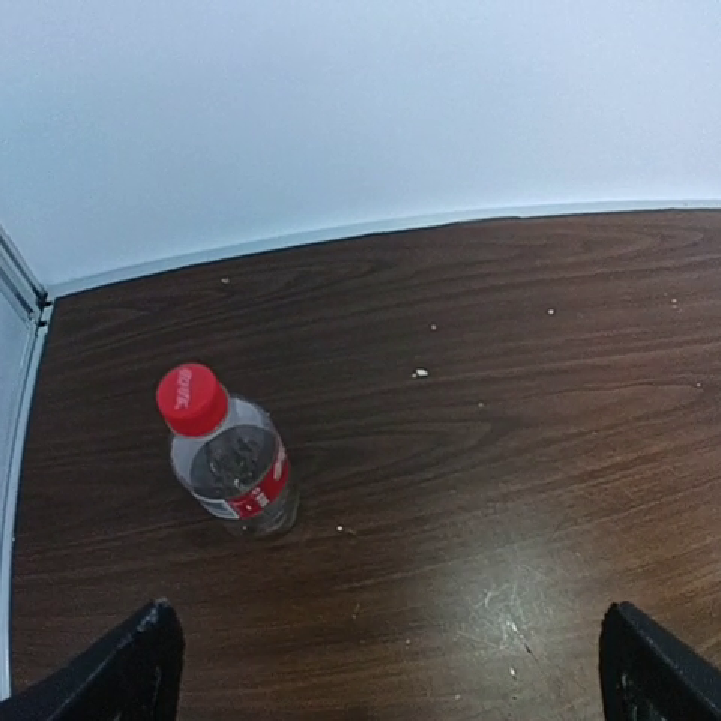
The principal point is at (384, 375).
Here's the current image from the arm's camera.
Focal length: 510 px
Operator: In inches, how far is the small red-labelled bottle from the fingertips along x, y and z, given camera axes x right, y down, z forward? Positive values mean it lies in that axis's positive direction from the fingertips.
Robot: -3.1, -0.4, 5.9
